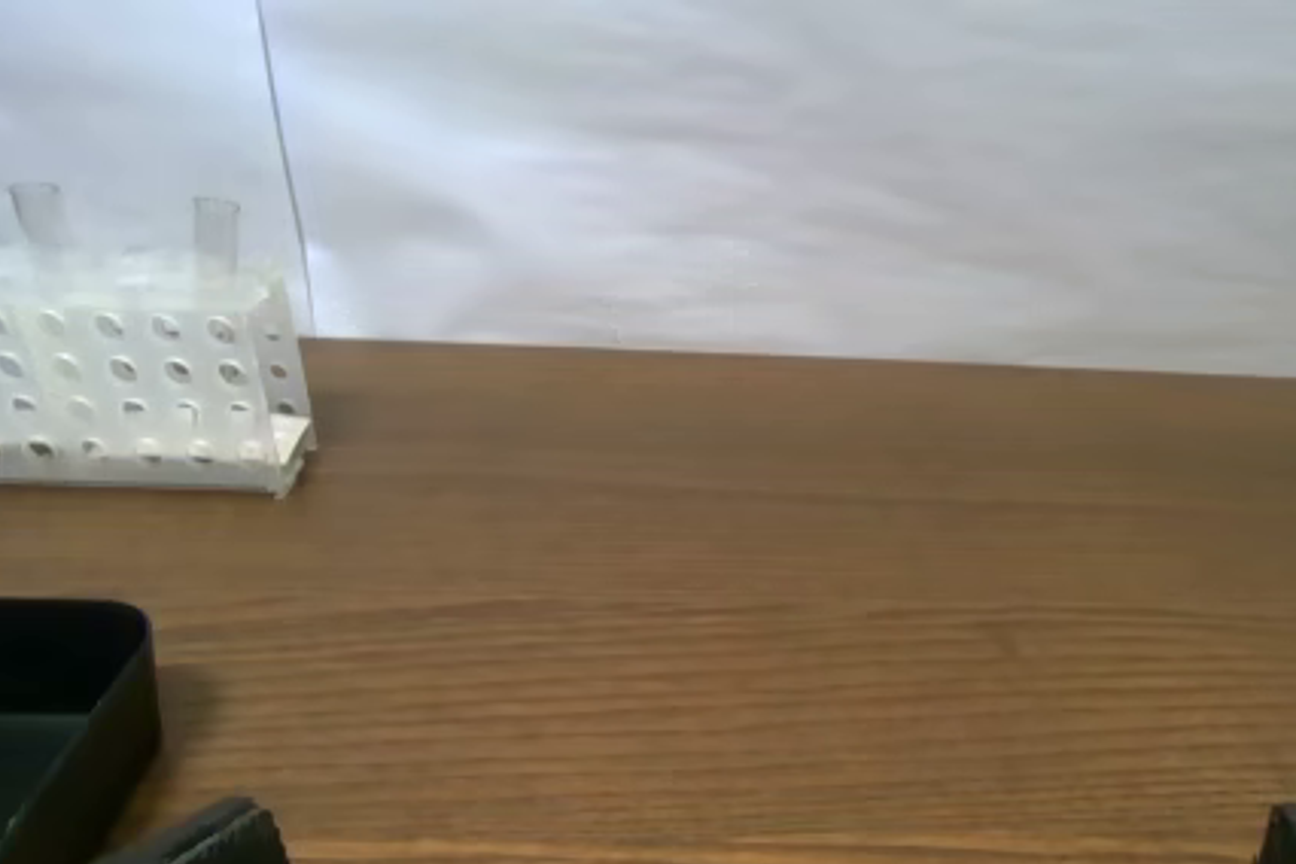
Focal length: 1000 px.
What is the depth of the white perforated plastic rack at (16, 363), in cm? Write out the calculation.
Real size ≈ 9.8 cm
Edge pixels: (51, 483), (57, 252)
Size in the image = sqrt((57 - 51)^2 + (483 - 252)^2) = 231 px
Distance from the camera = focal length * real size / size in the image = 1000 * 9.8 / 231 = 42.4 cm
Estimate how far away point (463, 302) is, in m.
0.589
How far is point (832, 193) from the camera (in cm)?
57.4
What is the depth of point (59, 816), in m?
0.254
